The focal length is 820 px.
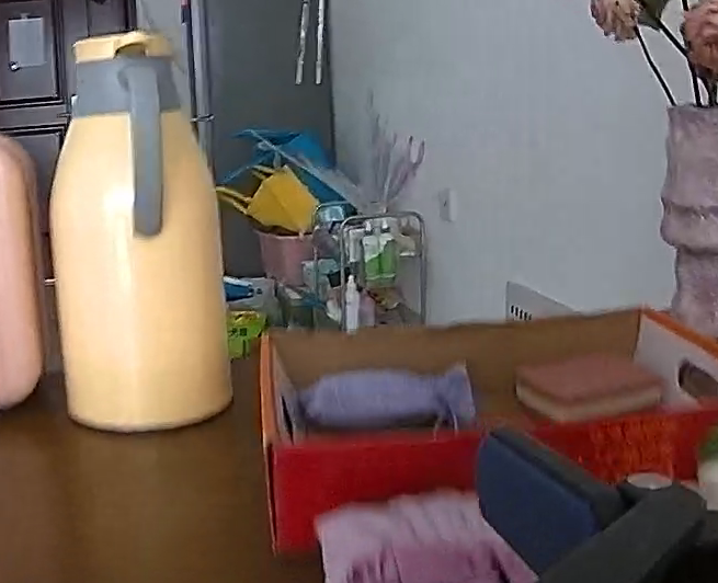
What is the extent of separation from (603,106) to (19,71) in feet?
13.35

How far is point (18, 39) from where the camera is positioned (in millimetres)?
4453

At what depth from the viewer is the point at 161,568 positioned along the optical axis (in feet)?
1.42

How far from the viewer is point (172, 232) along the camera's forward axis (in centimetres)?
61.0

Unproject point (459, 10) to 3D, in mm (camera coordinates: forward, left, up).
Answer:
(1982, -270, 702)

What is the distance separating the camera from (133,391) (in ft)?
2.04

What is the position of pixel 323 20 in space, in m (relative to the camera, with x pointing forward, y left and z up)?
(3.207, 0.125, 1.098)

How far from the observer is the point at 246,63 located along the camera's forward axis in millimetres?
3184

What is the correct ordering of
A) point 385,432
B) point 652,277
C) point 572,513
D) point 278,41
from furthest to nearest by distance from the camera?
point 278,41, point 652,277, point 385,432, point 572,513

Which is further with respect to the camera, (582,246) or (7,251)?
(582,246)

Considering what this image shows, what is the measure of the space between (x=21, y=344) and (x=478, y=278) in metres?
1.54

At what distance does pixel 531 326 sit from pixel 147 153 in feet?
1.12

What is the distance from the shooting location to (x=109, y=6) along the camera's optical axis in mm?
4555

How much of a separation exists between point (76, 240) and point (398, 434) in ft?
0.93

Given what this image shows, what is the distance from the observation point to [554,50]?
1553 mm

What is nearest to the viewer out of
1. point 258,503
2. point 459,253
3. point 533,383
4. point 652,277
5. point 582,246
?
point 258,503

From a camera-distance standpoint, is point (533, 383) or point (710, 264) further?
point (710, 264)

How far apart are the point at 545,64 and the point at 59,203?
122.5cm

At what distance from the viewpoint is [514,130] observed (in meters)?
1.78

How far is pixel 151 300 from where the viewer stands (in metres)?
0.61

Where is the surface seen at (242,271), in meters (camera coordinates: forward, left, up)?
(3.308, 0.470, 0.081)

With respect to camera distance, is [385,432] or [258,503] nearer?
[258,503]

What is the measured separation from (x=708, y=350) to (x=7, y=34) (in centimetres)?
478.8
